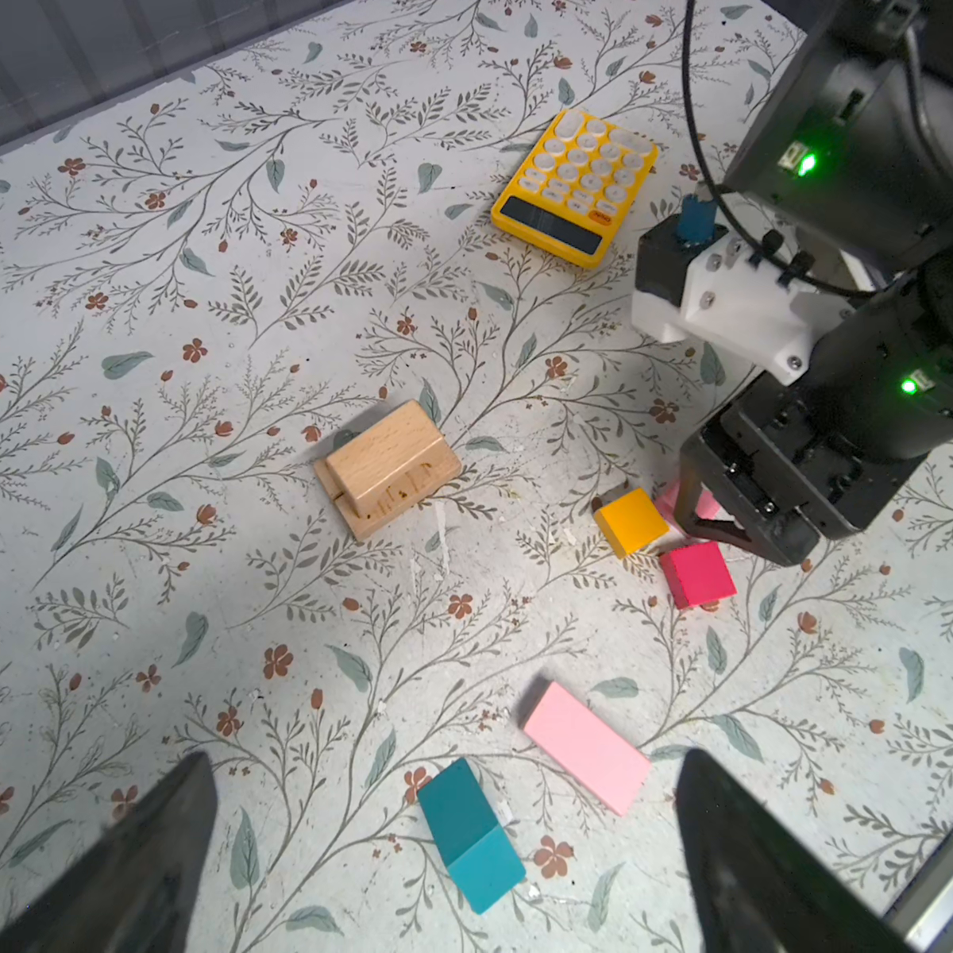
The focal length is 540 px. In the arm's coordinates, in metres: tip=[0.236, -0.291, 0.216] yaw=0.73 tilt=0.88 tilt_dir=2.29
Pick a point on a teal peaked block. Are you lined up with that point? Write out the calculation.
Teal peaked block: pixel (468, 834)
Spot straight below the gripper: (434, 747)
Gap right in the image: about 0.016 m
Gap up in the image: about -0.033 m
Image right, in the arm's axes = (cos(yaw), sin(yaw)) = (cos(0.73), sin(0.73)) = (0.745, 0.667)
Image up, in the arm's axes = (-sin(yaw), cos(yaw)) = (-0.667, 0.745)
Move = gap right * image right + gap up * image up = 0.016 * (0.745, 0.667) + (-0.033) * (-0.667, 0.745) = (0.034, -0.014) m
New position = tip + move = (0.236, -0.291) + (0.034, -0.014) = (0.270, -0.305) m
Length of the move = sqrt(0.034^2 + (-0.014)^2) = 0.037 m
Lined up (within 0.02 m)? 0.037 >= 0.02, so no
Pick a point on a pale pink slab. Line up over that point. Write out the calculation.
Pale pink slab: pixel (584, 760)
Spot straight below the gripper: (434, 747)
Gap right in the image: about 0.075 m
Gap up in the image: about -0.006 m
Image right, in the arm's axes = (cos(yaw), sin(yaw)) = (cos(0.73), sin(0.73)) = (0.745, 0.667)
Image up, in the arm's axes = (-sin(yaw), cos(yaw)) = (-0.667, 0.745)
Move = gap right * image right + gap up * image up = 0.075 * (0.745, 0.667) + (-0.006) * (-0.667, 0.745) = (0.060, 0.046) m
New position = tip + move = (0.236, -0.291) + (0.060, 0.046) = (0.296, -0.245) m
Length of the move = sqrt(0.060^2 + 0.046^2) = 0.076 m
Lined up before moving (within 0.02 m)? 0.076 >= 0.02, so no
